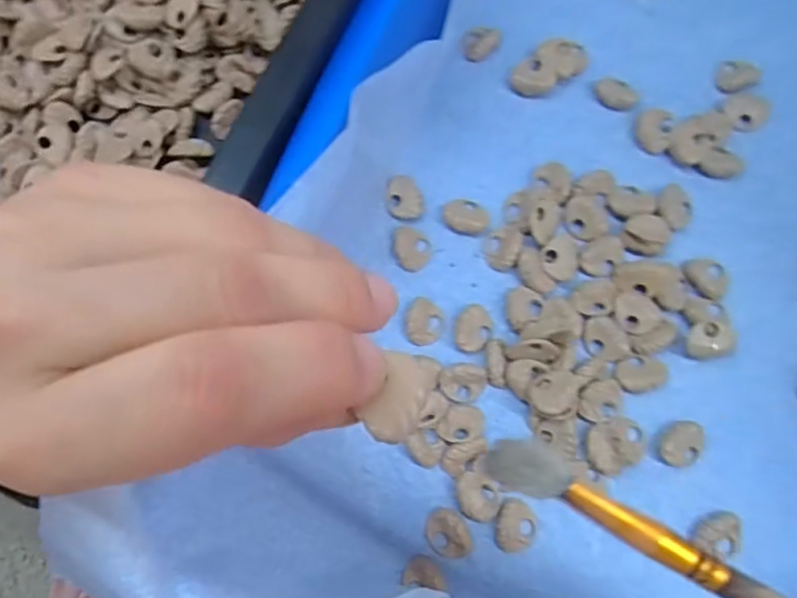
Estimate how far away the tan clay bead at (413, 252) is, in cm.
31.1
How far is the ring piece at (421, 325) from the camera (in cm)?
30.3
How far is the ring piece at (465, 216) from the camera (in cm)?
31.3
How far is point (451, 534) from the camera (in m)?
0.28
